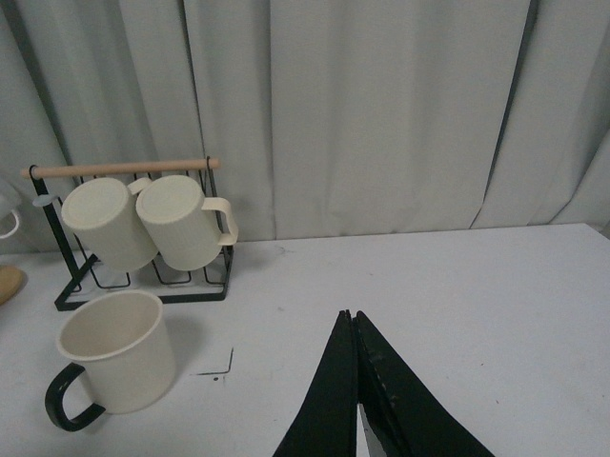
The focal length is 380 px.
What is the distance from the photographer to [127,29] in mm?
437

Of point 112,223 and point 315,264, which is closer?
point 112,223

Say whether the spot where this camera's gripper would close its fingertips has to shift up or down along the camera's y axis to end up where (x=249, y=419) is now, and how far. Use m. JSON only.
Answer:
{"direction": "down", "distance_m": 0.156}

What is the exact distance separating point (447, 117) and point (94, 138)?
1.581ft

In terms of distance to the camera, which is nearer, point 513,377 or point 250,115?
point 513,377

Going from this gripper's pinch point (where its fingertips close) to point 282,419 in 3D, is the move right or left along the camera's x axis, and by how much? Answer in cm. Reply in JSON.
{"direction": "left", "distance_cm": 3.0}

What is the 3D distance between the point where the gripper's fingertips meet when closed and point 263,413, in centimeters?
30.9

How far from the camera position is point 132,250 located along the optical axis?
1.488 feet

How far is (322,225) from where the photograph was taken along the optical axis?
62.0 centimetres

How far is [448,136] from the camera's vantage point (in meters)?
0.54

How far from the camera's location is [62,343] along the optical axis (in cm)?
33.1

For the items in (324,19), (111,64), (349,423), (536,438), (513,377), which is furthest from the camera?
(111,64)

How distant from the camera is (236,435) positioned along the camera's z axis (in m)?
0.35

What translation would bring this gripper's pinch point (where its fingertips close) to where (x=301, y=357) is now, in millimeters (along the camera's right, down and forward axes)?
(-12, 117, 323)

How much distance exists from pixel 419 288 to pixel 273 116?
0.31 metres

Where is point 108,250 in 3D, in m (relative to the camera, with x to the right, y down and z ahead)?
(-0.231, 0.021, 0.442)

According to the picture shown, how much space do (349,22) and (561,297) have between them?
0.44 metres

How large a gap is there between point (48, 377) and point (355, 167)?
1.505 feet

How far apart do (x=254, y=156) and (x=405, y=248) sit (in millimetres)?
277

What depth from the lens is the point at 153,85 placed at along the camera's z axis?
47.4 centimetres

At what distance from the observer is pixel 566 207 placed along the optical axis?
633 mm

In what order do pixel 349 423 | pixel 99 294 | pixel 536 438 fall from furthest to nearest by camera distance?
pixel 99 294 > pixel 536 438 > pixel 349 423

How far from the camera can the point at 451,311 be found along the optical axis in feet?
1.58

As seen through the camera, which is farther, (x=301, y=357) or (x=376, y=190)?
(x=376, y=190)

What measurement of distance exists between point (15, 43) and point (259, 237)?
40.3cm

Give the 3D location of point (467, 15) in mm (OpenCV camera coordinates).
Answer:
(193, -259, 448)

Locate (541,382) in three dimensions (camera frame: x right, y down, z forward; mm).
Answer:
(243, 154, 387)
